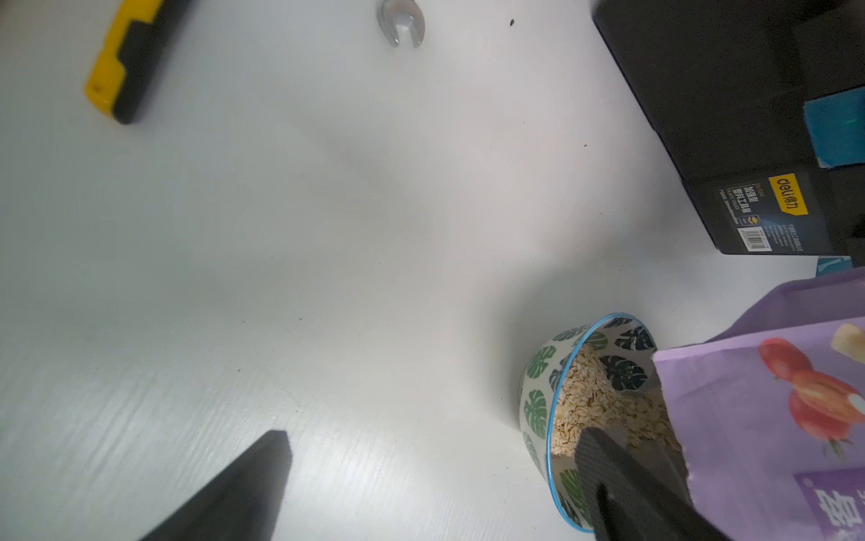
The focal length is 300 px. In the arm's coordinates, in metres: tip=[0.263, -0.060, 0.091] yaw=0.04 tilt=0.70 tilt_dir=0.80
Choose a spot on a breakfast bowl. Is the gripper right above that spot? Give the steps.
Breakfast bowl: pixel (536, 407)
Going straight down, the gripper lands at: (355, 369)
Error right in the picture ≈ 0.095 m
Error up in the picture ≈ -0.027 m
Picture right, in the arm's axes = (cos(yaw), sin(yaw)) = (cos(0.04), sin(0.04)) = (0.999, 0.040)
Picture up, in the arm's axes = (-sin(yaw), cos(yaw)) = (-0.040, 0.999)
Move = error right × picture right + error up × picture up = 0.095 × (0.999, 0.040) + (-0.027) × (-0.040, 0.999) = (0.096, -0.023) m
New position = tip + move = (0.263, -0.060) + (0.096, -0.023) = (0.359, -0.083) m
Distance to move = √(0.096² + (-0.023)²) = 0.099 m
Lined up (within 0.02 m)? 0.099 ≥ 0.02, so no
